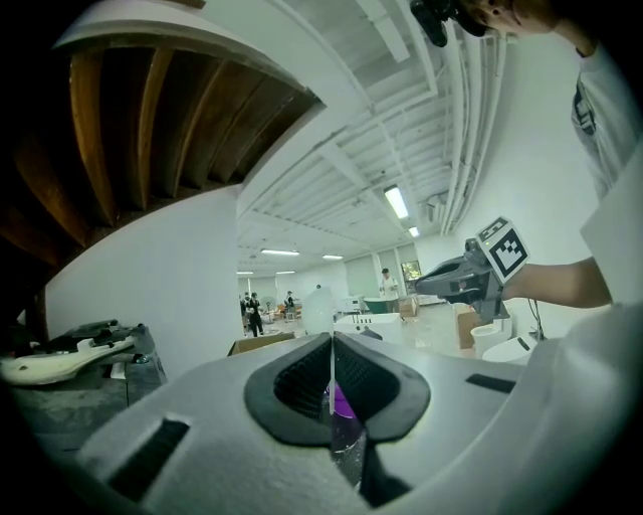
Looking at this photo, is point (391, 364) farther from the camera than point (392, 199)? Nope.
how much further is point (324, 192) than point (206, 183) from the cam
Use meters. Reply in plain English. Roughly 1.08 m farther from the camera.
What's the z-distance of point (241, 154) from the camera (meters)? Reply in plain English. About 1.06 m.
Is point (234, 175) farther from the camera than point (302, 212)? Nope.
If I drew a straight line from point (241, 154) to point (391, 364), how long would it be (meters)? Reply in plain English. The distance is about 1.57 m.
